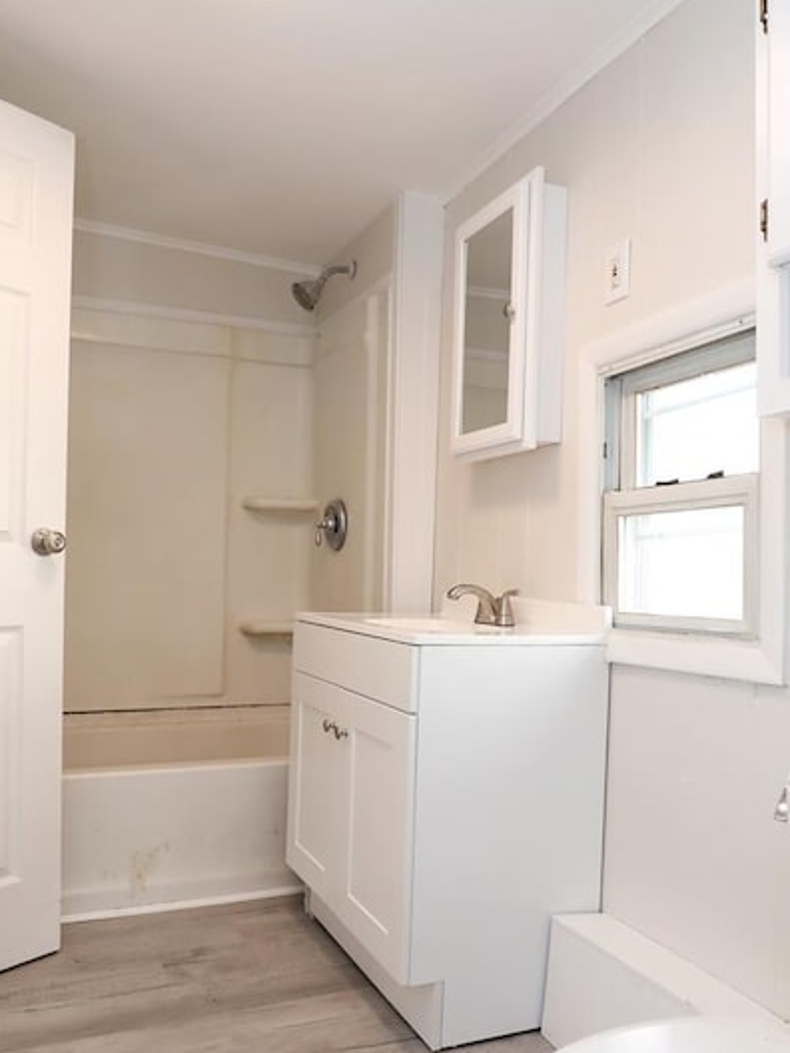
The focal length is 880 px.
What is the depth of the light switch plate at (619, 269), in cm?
187.8
